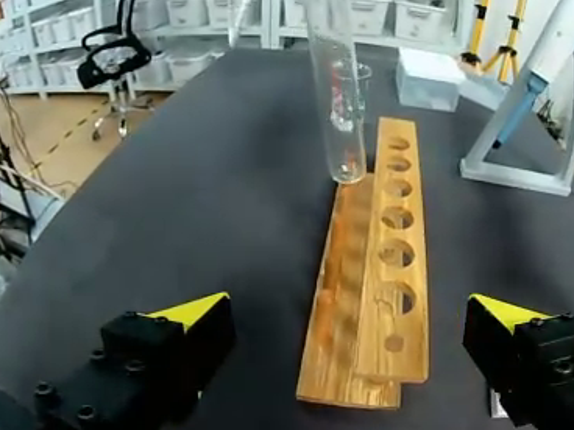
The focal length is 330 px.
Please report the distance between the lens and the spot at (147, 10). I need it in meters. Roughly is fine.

1.77 m

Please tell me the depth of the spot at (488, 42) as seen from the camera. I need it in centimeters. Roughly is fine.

174 cm

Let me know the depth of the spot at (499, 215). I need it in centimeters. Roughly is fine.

31 cm

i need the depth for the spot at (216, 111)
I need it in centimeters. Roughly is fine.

49 cm

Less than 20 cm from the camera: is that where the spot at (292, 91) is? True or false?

false

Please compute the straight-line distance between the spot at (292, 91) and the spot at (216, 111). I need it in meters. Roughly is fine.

0.14 m

